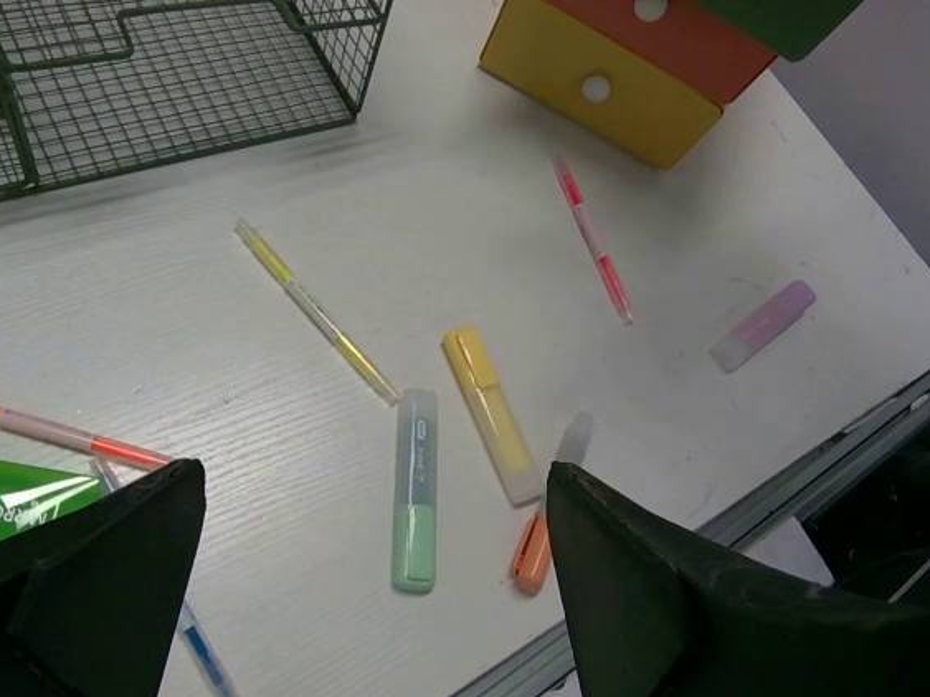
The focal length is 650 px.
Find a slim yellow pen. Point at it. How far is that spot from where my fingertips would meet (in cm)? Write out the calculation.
Where the fingertips would meet: at (372, 475), depth ≈ 14.9 cm
Slim yellow pen: at (263, 251), depth ≈ 41.2 cm
Forward = object depth − fingertip depth = 41.2 − 14.9 = 26.3 cm
Right of the fingertips ≈ -7.9 cm
Down from the fingertips ≈ -11.3 cm
Distance = √(forward² + right² + down²) = √(26.3² + (-7.9)² + (-11.3)²) = 29.7 cm
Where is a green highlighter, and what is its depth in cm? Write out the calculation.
Position in the image: (417, 412)
Edge pixels: (413, 592), (416, 390)
Size in pixels = √((416 − 413)² + (592 − 390)²) = 202 px
Physical size ≈ 11.8 cm
Depth = focal length × physical size ÷ size in pixels = 650 × 11.8 ÷ 202 = 38.0 cm
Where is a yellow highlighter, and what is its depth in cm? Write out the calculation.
Position in the image: (465, 347)
Edge pixels: (456, 328), (529, 500)
Size in pixels = √((529 − 456)² + (500 − 328)²) = 187 px
Physical size ≈ 11.7 cm
Depth = focal length × physical size ÷ size in pixels = 650 × 11.7 ÷ 187 = 40.7 cm
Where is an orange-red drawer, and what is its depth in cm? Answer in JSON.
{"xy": [674, 33], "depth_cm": 45.3}
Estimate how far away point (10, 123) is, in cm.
33.8
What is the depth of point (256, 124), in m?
0.452
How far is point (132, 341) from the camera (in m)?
0.371
